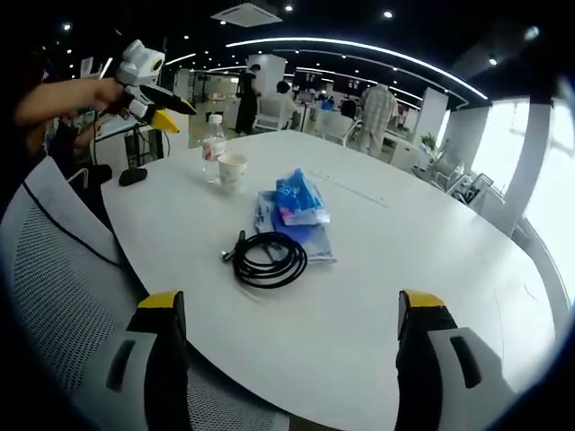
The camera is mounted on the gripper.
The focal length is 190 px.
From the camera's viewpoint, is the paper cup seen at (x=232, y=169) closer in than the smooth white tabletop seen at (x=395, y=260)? no
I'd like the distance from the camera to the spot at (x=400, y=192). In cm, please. approximately 66.3 centimetres
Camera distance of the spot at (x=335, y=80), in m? approximately 2.670 metres
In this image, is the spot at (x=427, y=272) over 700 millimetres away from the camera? no
